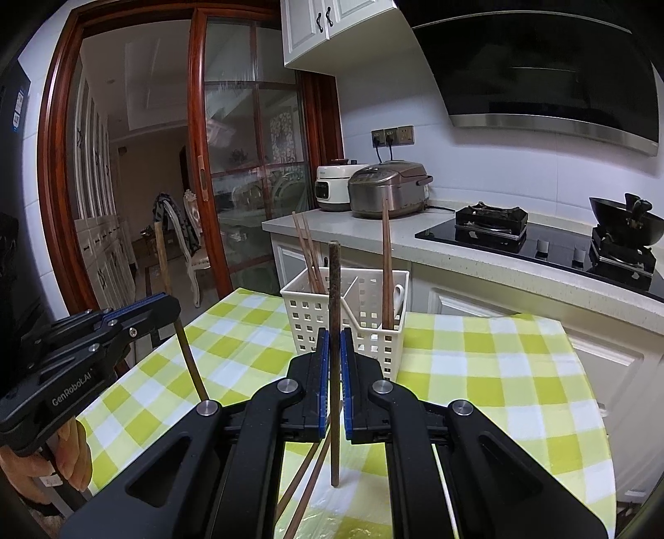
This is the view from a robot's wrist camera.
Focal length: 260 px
Checking: how far is the white slotted plastic caddy at <307, 315> from my camera right now?
Close to 32.1 centimetres.
What's the range from the camera to the spot at pixel <551, 241>?
The depth is 53.4 centimetres.
What depth does the camera see the spot at pixel <354, 358> at?
The depth is 9.8 centimetres.
